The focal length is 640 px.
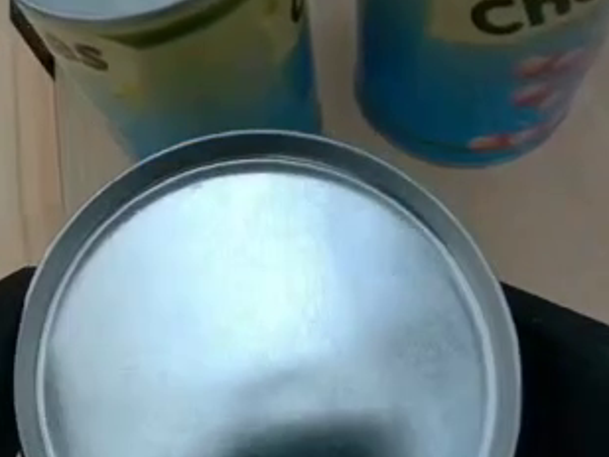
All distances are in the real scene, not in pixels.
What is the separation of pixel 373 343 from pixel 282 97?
9.3 centimetres

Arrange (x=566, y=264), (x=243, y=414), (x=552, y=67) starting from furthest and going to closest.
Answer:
(x=566, y=264) → (x=552, y=67) → (x=243, y=414)

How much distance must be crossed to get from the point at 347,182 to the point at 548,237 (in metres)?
0.281

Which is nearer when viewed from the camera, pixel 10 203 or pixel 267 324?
pixel 267 324

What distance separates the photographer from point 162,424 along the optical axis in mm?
88

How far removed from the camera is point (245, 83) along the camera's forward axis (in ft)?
0.497

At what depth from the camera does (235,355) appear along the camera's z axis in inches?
3.60

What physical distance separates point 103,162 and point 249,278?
31.7 centimetres

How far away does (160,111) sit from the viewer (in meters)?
0.149

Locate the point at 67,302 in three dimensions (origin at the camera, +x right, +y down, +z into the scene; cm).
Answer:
(-3.6, 1.1, 9.3)

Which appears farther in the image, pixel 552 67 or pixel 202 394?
pixel 552 67

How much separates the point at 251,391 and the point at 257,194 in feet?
0.096

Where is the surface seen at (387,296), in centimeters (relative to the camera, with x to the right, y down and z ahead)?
(1.1, 1.0, 9.4)

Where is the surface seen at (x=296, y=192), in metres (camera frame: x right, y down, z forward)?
(-0.002, -0.006, 0.098)

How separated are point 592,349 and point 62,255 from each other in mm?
73

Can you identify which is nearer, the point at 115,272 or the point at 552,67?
the point at 115,272

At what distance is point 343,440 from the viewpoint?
88 mm

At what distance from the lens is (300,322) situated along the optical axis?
93 millimetres

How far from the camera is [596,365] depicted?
8.2cm

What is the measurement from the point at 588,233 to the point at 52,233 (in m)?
0.296

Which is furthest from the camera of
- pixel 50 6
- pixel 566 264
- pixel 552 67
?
pixel 566 264

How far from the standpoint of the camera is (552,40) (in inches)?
6.18

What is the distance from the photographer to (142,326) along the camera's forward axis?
3.63 inches
